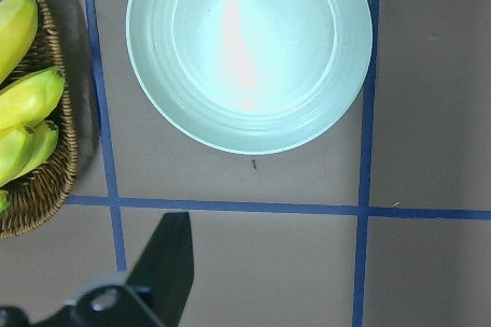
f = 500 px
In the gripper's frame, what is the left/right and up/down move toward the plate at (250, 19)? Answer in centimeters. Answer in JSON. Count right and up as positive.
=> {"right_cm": -6.3, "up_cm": 5.0}
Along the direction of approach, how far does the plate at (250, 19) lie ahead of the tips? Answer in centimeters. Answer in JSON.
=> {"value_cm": 27.1}
